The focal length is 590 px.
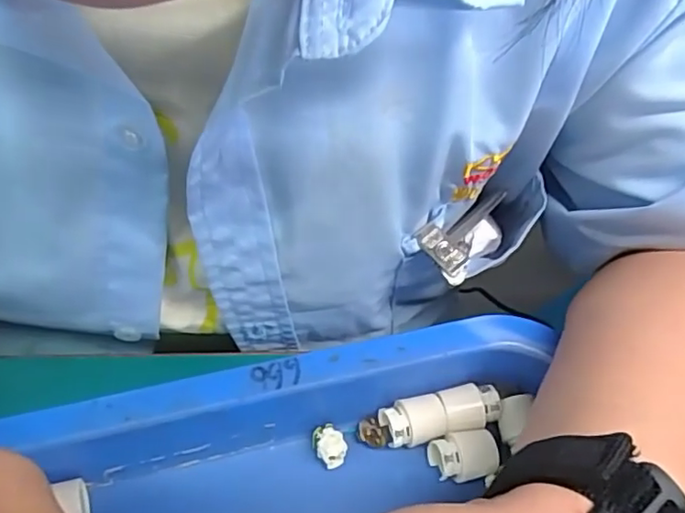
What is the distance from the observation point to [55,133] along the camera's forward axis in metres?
0.204

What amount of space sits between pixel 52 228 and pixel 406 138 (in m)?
0.136

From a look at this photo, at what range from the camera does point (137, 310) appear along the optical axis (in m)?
0.253

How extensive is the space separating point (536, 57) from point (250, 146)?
105mm

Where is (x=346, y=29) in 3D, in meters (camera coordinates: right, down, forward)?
(0.001, -0.059, 0.154)

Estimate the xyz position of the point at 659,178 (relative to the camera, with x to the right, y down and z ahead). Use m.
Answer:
(0.128, -0.032, 0.240)

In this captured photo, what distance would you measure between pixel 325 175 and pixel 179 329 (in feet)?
0.342

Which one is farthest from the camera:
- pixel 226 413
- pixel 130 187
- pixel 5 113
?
pixel 226 413

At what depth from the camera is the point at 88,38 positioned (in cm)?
17.9

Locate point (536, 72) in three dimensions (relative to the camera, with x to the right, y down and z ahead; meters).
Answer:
(0.069, -0.065, 0.211)

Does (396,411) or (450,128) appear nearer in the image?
(450,128)

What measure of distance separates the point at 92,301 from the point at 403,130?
144 millimetres

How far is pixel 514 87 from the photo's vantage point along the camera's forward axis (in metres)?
0.215

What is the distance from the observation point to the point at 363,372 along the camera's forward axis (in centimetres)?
25.7

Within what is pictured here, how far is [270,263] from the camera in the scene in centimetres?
23.9

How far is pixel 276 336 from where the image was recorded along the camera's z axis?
290 mm

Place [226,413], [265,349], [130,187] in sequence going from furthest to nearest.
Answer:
[265,349] → [226,413] → [130,187]

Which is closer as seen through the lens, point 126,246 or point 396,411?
point 126,246

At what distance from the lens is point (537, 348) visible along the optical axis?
0.274 metres

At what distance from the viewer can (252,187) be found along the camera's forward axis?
0.222 meters

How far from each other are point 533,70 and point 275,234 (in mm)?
112

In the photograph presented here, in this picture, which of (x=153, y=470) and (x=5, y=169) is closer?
(x=5, y=169)

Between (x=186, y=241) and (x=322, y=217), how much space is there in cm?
5.7
